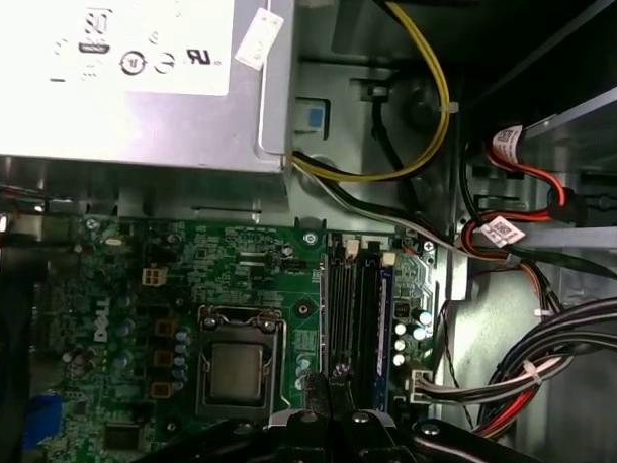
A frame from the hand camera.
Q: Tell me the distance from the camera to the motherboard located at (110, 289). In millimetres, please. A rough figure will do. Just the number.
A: 240
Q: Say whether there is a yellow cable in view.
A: Yes, there is.
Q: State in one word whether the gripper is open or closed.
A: Closed
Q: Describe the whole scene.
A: The camera looks down into an opened computer case with a green circuit board, a square processor in its socket and memory slots beside it. A silver metal box with a white label sits at the upper left, and bundles of black, red, yellow and white cables run along the right side. Dark gripper fingers reach in from the bottom edge.
